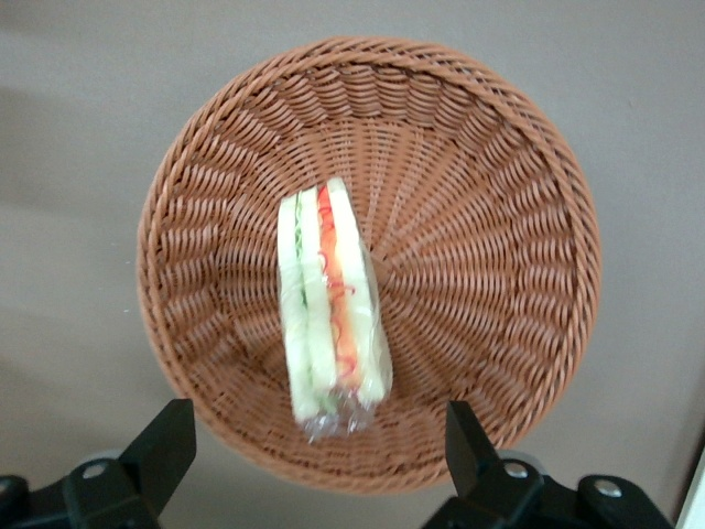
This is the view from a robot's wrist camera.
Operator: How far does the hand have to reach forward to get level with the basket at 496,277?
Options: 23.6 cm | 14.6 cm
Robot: 14.6 cm
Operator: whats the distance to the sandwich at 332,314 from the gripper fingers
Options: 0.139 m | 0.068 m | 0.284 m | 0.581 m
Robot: 0.068 m
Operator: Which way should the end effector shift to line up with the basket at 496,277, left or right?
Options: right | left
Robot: right
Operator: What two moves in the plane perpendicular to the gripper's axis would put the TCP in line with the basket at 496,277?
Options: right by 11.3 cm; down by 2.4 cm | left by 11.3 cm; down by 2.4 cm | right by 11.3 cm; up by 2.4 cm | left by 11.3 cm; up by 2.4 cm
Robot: right by 11.3 cm; up by 2.4 cm
